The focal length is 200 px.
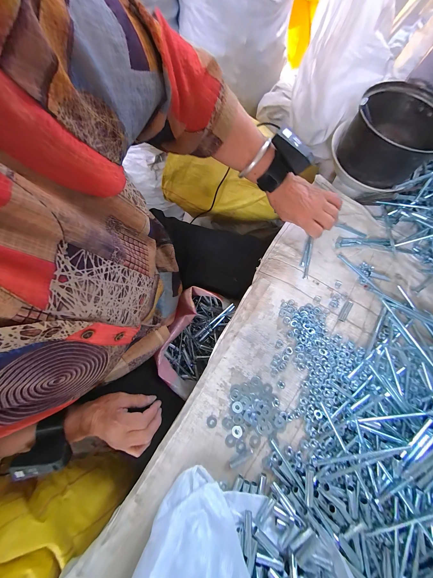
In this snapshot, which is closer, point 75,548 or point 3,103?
point 3,103

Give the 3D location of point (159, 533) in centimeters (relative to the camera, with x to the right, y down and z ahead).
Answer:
(-7.6, 32.5, 26.3)

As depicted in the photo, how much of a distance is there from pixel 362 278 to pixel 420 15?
59.5 centimetres

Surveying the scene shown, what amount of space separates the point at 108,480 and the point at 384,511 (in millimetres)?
491

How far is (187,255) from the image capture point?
50.5 centimetres

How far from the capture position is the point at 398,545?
0.285 meters

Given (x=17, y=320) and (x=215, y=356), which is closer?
(x=17, y=320)

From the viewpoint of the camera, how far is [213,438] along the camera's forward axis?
1.098 ft

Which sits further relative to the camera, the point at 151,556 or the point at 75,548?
the point at 75,548

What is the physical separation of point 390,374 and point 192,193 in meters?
0.588

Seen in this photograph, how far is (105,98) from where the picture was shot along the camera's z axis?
179mm

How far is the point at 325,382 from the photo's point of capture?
35.5 cm

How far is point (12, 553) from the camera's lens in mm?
279

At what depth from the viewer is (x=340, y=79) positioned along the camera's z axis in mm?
442

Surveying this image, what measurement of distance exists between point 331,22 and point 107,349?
0.697 metres

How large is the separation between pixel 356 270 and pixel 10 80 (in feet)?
1.684

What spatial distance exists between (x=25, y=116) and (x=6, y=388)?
226 millimetres

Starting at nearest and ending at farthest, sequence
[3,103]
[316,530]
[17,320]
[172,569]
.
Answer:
[3,103] → [17,320] → [172,569] → [316,530]

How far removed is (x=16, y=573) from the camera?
302mm

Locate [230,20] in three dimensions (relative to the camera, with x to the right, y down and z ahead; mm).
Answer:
(27, -513, 379)

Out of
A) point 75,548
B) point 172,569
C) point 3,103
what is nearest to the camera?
point 3,103

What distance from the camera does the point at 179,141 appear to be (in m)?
0.299

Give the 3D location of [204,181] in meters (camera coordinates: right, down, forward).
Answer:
(-0.031, -0.273, 0.503)
